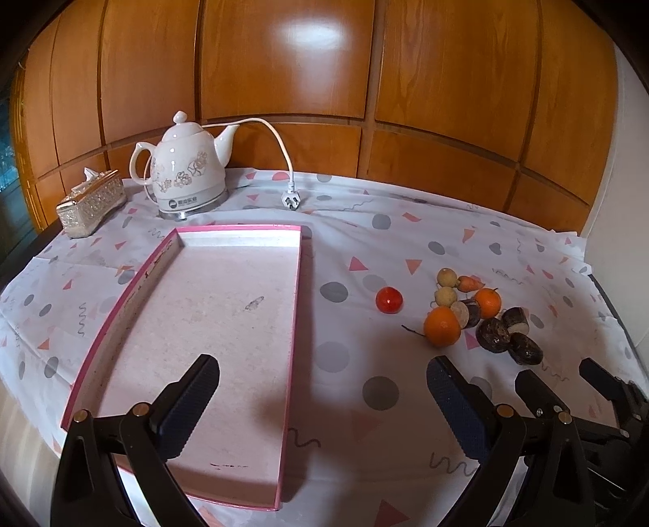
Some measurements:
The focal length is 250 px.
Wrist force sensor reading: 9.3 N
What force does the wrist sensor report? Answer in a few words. 9.3 N
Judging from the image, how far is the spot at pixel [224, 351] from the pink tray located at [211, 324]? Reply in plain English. They're about 3.5 cm apart.
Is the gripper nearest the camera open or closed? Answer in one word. Open
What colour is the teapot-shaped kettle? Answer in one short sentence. The kettle is white.
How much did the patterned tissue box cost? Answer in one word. Unknown
